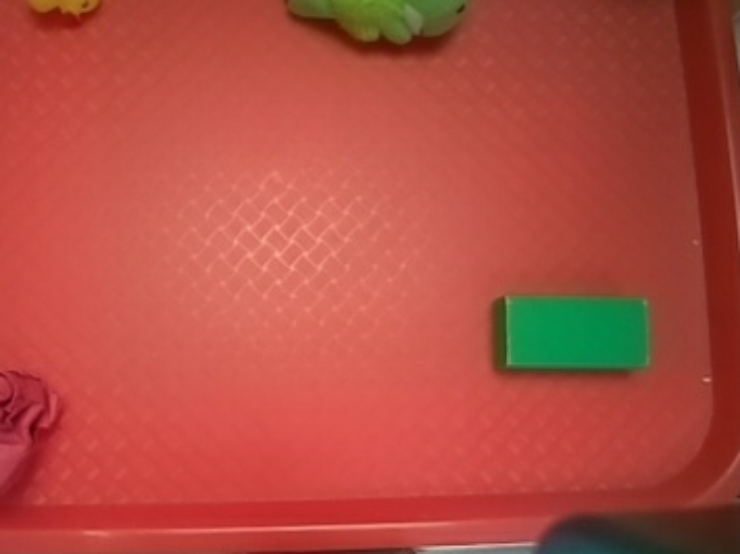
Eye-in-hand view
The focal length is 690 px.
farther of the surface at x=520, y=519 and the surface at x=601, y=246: the surface at x=601, y=246
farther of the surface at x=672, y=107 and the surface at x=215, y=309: the surface at x=672, y=107
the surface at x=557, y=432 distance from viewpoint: 11.5 in
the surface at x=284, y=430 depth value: 10.9 in
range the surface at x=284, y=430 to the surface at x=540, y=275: 5.0 in
